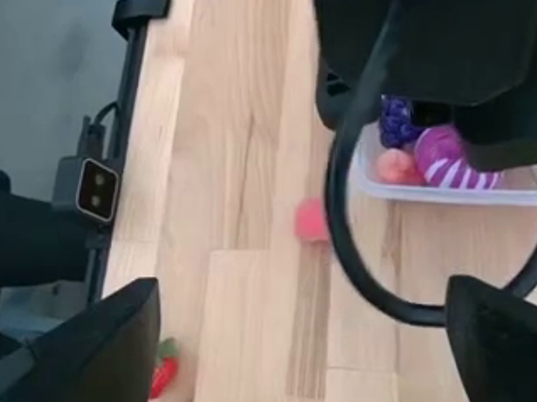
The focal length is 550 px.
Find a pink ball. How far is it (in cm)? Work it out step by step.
Pixel: (443, 166)
Edge pixels: (421, 138), (476, 190)
Apparent size = sqrt((476 - 421)**2 + (190 - 138)**2) = 76 px
Real size ~ 4.5 cm
Depth = focal length * real size / apparent size = 550 * 4.5 / 76 = 32.6 cm
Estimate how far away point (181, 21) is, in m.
0.501
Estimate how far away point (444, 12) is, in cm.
13.8
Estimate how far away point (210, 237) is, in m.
0.424
